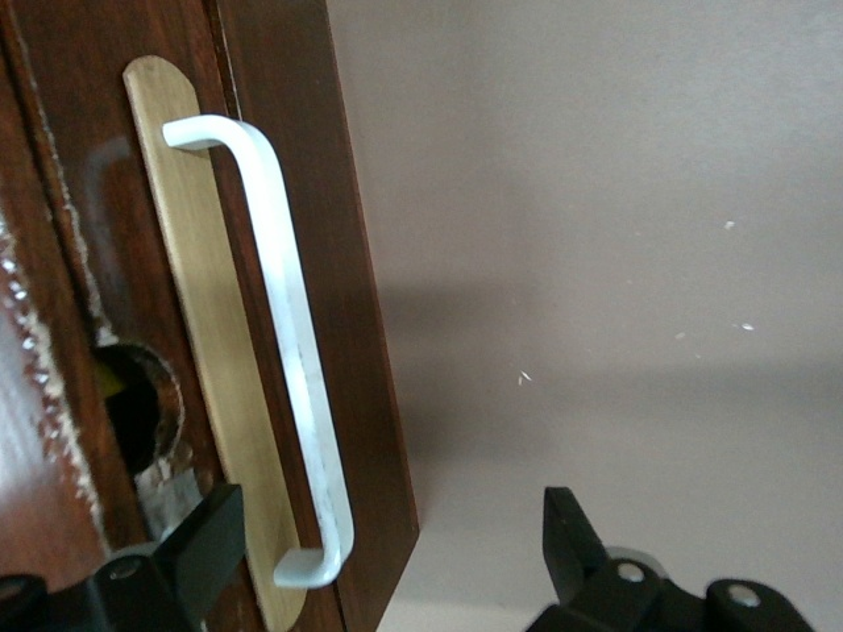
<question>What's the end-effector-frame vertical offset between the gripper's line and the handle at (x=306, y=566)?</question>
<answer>Roughly 3.1 cm down.</answer>
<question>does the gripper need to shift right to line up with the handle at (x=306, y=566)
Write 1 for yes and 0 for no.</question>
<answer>0</answer>
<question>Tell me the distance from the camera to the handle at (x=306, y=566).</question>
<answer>It's 18.8 cm away.</answer>
